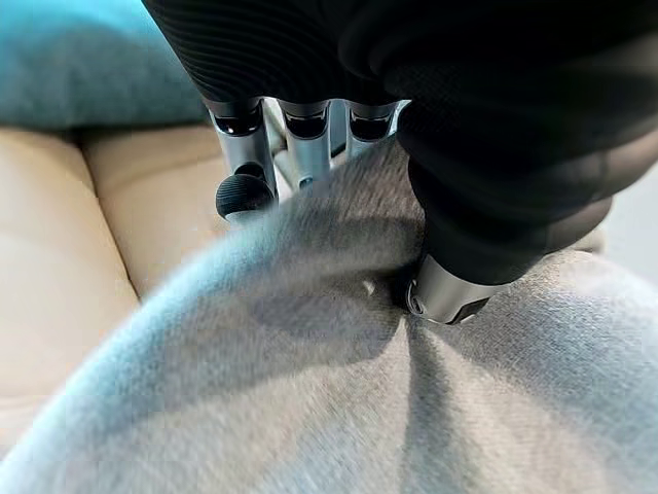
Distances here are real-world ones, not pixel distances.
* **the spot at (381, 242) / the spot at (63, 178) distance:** 56.8 cm.
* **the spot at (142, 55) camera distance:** 48.4 cm.
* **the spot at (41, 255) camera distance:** 37.0 cm.
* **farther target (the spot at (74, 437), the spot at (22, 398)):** The spot at (22, 398).
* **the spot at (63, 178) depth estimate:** 46.4 cm.
